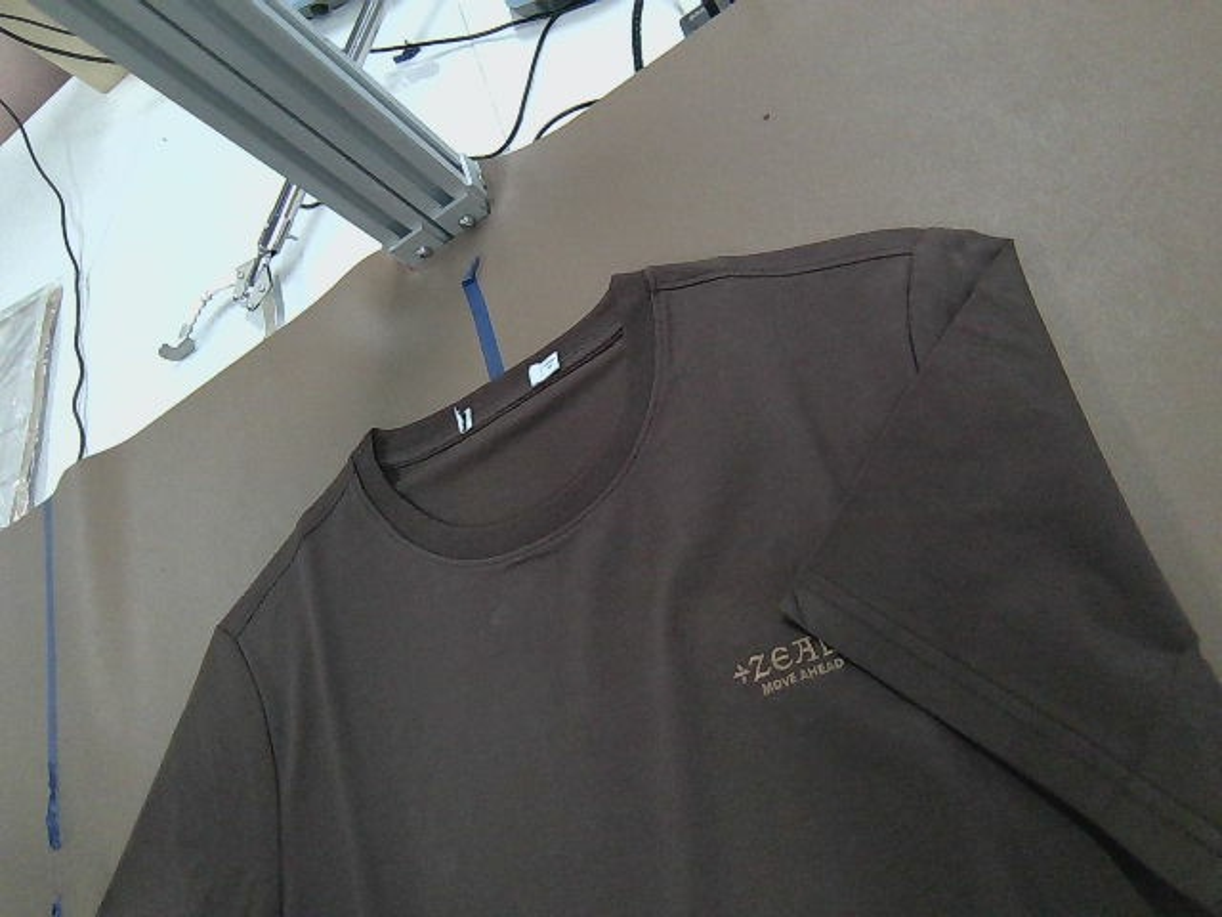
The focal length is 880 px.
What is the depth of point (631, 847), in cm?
37.4
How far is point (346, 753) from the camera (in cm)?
46.2
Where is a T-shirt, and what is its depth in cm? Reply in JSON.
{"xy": [766, 602], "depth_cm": 37.5}
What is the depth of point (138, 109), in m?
1.009
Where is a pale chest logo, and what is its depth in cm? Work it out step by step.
Position in the image: (799, 660)
Endpoints: (740, 682), (831, 649)
Span in the image = √((831 − 740)² + (682 − 649)²) = 97 px
Actual span ≈ 4.1 cm
Depth = focal length × actual span ÷ span in the image = 880 × 4.1 ÷ 97 = 37.2 cm
